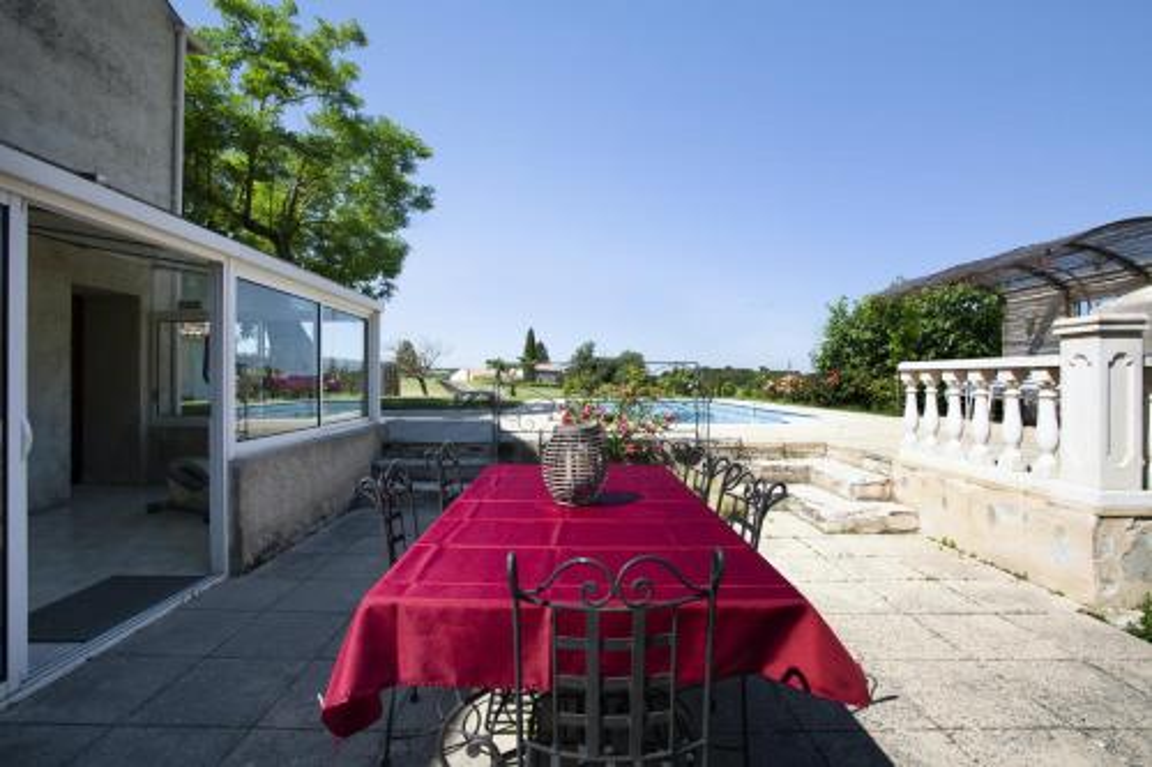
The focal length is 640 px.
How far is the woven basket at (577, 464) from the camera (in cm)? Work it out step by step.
Edge pixels: (573, 424), (573, 506)
Actual size ≈ 36.2 cm
Size in the image = 506 - 424 = 82 px
Distance from the camera = focal length · actual size / size in the image = 640 · 36.2 / 82 = 282.5 cm
